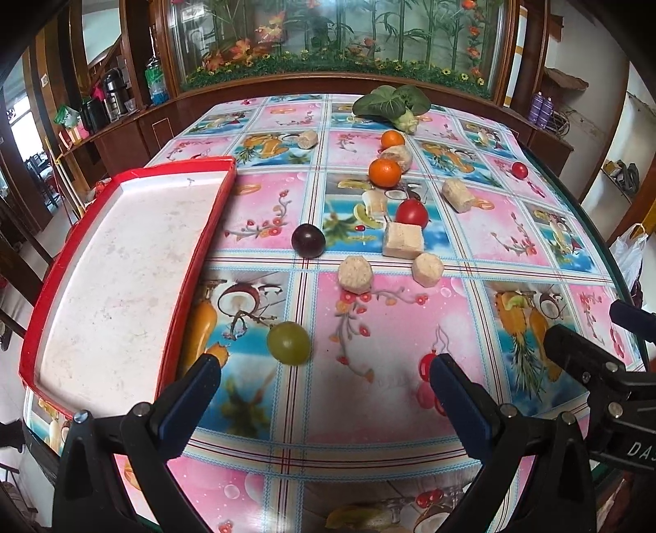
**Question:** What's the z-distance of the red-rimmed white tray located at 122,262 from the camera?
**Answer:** Approximately 19.1 cm.

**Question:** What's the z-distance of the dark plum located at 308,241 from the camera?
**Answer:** Approximately 18.8 cm.

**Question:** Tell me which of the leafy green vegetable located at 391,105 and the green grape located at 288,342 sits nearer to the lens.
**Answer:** The green grape.

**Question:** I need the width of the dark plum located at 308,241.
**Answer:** Approximately 2.9 cm.

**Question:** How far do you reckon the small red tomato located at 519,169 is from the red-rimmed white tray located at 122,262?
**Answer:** Approximately 57.1 cm.

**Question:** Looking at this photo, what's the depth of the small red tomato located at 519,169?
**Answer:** Approximately 30.2 cm.

